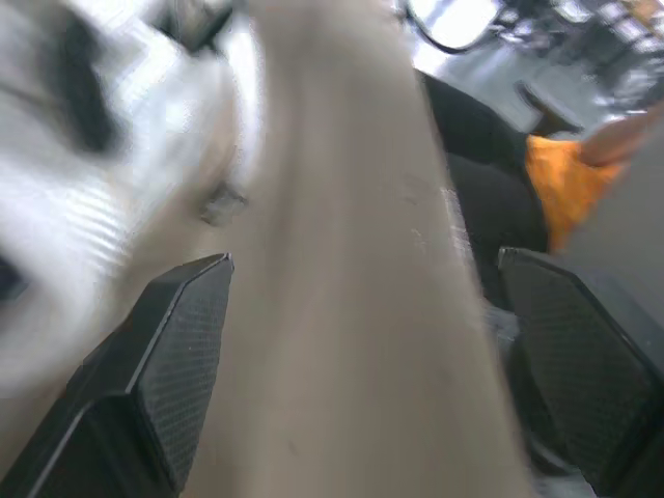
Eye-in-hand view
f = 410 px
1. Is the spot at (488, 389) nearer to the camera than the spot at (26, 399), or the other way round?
the spot at (26, 399)
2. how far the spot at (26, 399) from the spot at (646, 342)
11.4 cm
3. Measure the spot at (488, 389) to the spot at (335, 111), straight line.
13.2 cm
